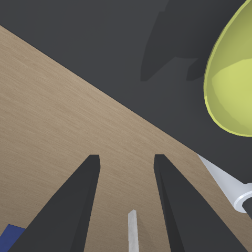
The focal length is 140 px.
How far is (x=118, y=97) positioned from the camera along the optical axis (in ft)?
0.711

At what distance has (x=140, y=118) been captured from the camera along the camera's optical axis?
1011 millimetres

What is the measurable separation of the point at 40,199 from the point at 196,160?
1.614m

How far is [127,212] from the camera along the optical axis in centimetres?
158.8

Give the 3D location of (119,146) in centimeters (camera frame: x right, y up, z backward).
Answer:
(-5.6, -16.4, -113.0)

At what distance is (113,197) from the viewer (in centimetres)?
145.1

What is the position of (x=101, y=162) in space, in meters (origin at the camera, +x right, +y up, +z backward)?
(-0.217, -0.318, -1.214)

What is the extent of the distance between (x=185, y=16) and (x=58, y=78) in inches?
34.39

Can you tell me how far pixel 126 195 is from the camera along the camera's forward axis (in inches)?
56.53

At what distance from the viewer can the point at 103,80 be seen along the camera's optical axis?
0.670 feet

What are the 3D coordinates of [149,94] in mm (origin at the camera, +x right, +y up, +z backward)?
(36, 49, -215)

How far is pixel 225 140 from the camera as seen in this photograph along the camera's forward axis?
259 mm

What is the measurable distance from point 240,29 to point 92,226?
7.112 ft

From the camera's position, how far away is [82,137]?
1.087 m

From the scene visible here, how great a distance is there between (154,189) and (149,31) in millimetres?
1460

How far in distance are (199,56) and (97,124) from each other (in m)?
0.900

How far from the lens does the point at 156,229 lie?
5.844 feet

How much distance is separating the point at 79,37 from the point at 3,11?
90 millimetres
